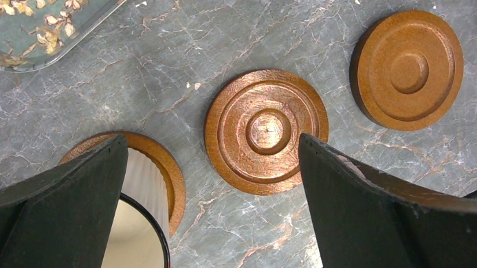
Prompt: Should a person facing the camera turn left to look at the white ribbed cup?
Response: No

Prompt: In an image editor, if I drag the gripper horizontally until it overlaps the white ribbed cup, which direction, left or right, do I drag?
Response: Left

